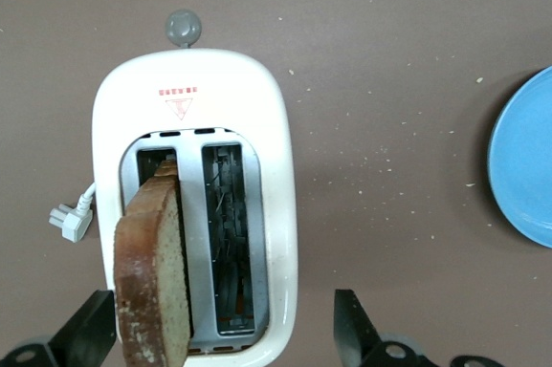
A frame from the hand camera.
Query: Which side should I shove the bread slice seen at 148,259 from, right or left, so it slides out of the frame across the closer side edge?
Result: Right
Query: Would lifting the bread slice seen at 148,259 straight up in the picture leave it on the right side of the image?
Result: No
